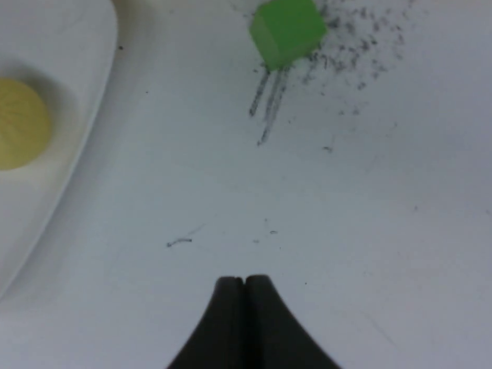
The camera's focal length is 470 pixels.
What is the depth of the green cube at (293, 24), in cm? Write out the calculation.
Real size ≈ 4.6 cm
Edges: (255, 45), (318, 12)
Size in pixels = √((318 − 255)² + (45 − 12)²) = 71 px
Distance = focal length × real size ÷ size in pixels = 470 × 4.6 ÷ 71 = 30.5 cm
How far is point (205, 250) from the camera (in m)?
0.308
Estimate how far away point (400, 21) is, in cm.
34.4
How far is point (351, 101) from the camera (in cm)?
33.2
